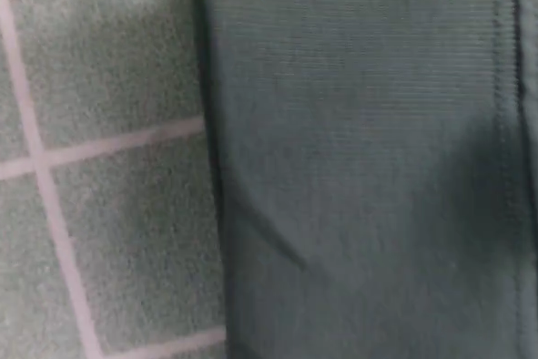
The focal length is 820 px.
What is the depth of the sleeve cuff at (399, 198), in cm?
15.1
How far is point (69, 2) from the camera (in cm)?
15.5
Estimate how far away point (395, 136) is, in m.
0.15
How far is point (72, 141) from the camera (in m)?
0.15
